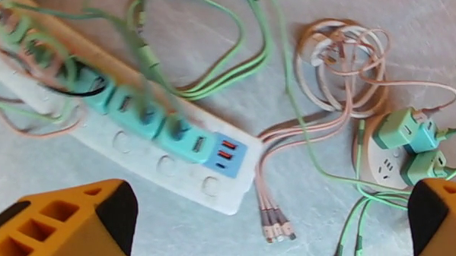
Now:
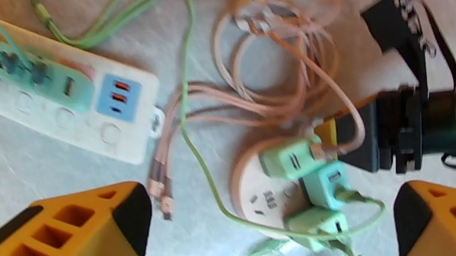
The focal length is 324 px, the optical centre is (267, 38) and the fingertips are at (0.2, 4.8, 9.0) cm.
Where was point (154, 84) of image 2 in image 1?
[258, 148]
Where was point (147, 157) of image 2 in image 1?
[245, 209]
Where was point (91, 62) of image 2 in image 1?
[203, 118]
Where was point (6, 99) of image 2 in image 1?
[102, 134]
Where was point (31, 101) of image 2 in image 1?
[132, 143]
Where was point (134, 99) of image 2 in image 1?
[239, 159]
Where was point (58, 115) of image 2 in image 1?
[162, 162]
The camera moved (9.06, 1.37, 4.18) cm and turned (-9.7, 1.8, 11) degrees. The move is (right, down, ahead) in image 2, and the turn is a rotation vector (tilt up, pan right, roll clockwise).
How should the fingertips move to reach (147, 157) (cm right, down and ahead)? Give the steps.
Match in image 1: (245, 209)
Lens distortion: too large to triangulate
Depth ≈ 25.7 cm
Right of the camera ≈ -10.7 cm
Down from the camera ≈ 10.6 cm
Offset = (right, down, depth) - fingertips = (-10.7, 10.6, 25.7) - (0.2, 4.8, 9.0) = (-10.9, 5.8, 16.7) cm
Between the fingers? no
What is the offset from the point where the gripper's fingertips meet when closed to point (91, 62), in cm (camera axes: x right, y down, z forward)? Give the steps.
Match in image 1: (203, 118)
Lens distortion: too large to triangulate
Depth ≈ 23.4 cm
Right of the camera ≈ -14.5 cm
Down from the camera ≈ 2.0 cm
Offset = (right, down, depth) - fingertips = (-14.5, 2.0, 23.4) - (0.2, 4.8, 9.0) = (-14.7, -2.8, 14.4) cm
Between the fingers? no
